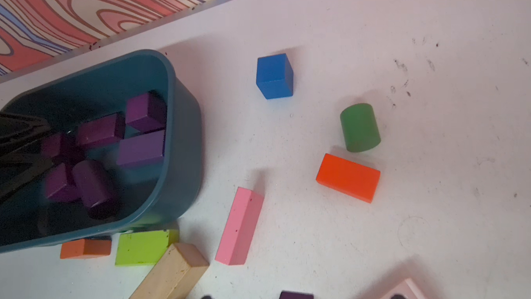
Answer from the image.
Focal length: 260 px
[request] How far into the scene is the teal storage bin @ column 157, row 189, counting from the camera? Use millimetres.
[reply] 212 mm
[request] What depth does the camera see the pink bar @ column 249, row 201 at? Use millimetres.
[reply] 231 mm
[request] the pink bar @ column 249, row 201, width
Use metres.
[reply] 0.027 m
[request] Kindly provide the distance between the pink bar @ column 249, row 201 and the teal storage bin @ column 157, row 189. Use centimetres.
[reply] 7.3 cm
